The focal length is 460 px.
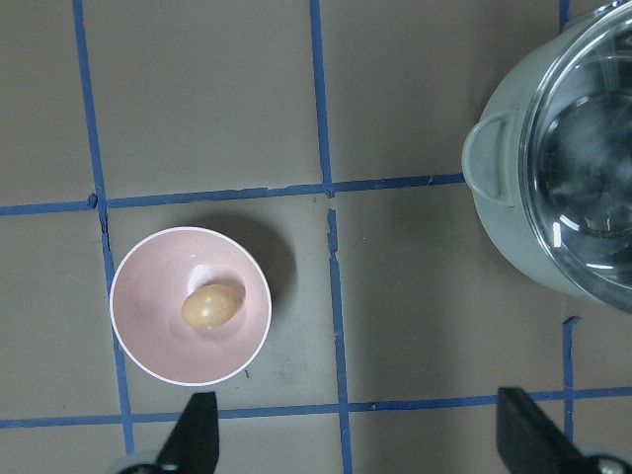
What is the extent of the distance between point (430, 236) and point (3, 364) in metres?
0.49

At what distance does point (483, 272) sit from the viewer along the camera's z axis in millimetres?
475

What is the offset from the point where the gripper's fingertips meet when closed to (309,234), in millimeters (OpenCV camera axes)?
(-22, -62, 318)

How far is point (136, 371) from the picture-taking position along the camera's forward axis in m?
0.50

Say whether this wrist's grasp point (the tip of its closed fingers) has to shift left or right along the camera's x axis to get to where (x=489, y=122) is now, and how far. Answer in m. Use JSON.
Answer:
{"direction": "right", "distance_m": 0.117}

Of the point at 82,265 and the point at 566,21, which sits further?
the point at 82,265

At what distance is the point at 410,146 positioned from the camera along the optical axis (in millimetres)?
465

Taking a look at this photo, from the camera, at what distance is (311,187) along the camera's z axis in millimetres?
473

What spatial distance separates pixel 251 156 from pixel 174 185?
0.09m

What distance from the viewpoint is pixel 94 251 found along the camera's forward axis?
48.9 cm

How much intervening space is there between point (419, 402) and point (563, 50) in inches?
14.09

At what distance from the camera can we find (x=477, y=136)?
348mm

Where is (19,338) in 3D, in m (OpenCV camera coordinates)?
(-0.328, 0.109, 0.501)

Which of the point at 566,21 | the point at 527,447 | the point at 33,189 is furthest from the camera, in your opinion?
the point at 33,189

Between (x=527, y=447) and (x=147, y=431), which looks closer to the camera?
(x=527, y=447)

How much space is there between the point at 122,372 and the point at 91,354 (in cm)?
4.0

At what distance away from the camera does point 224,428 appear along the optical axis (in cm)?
50.4

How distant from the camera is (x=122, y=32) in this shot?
0.46m

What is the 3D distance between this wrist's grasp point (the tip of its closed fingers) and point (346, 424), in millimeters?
367

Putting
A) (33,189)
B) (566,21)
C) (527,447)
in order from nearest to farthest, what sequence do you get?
(527,447), (566,21), (33,189)

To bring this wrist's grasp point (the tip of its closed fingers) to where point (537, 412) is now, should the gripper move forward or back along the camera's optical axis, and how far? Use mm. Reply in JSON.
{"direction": "back", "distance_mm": 33}

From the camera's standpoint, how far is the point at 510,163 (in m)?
0.34

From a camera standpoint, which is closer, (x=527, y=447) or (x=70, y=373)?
(x=527, y=447)

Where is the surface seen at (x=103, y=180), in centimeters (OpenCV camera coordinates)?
(-22.6, -6.1, 48.0)

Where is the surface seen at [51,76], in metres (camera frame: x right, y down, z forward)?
(-0.274, -0.167, 0.469)

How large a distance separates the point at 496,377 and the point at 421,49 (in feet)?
1.14

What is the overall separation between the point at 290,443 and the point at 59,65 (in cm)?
46.7
